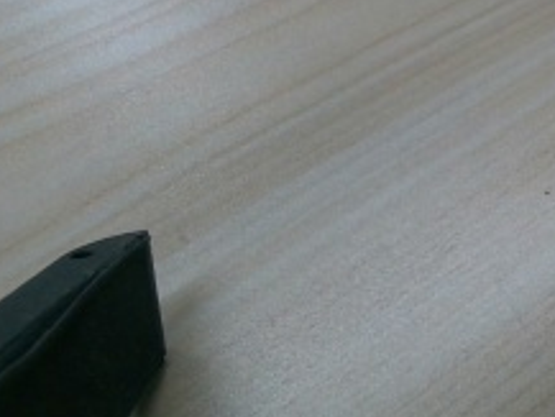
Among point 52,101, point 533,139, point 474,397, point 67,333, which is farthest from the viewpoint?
point 52,101

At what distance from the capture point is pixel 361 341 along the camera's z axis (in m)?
0.113

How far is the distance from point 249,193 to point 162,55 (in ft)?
0.169

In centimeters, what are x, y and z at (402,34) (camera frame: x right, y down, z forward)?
(3.5, -4.8, 14.9)

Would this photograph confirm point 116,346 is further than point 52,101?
No

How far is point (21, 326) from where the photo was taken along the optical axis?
0.069 metres

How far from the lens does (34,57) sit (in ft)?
0.542

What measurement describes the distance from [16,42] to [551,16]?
5.89 inches

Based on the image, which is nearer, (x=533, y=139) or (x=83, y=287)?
(x=83, y=287)

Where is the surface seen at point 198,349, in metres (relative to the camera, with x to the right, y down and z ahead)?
(-0.016, 0.029, 0.119)

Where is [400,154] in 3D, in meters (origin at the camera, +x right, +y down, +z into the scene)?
(0.030, -0.013, 0.132)

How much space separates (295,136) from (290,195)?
1.7 centimetres

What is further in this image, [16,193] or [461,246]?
[16,193]

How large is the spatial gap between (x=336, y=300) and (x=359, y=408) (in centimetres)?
2.3

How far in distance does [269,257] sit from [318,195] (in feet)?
0.060

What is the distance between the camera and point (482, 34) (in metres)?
0.145

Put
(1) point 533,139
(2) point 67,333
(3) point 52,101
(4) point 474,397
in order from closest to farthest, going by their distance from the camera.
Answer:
(2) point 67,333 → (4) point 474,397 → (1) point 533,139 → (3) point 52,101

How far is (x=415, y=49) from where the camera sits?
14.6 centimetres

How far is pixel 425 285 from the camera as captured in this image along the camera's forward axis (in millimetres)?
116

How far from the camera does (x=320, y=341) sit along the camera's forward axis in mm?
115

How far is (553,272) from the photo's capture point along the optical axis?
112 mm

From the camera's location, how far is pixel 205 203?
0.135 m

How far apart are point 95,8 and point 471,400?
0.481ft
